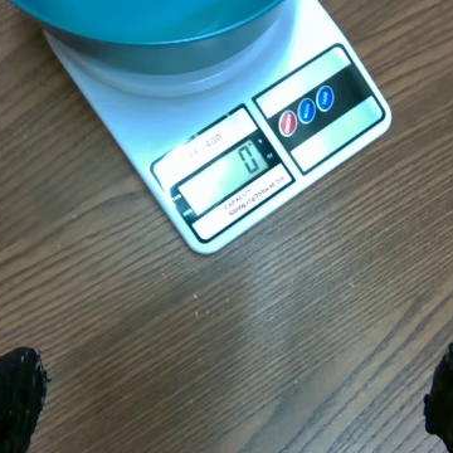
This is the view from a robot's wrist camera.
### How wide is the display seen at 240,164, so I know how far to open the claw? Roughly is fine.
roughly 0.02m

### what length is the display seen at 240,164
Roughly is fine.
roughly 0.05m

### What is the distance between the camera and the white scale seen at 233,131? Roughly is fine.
roughly 0.24m

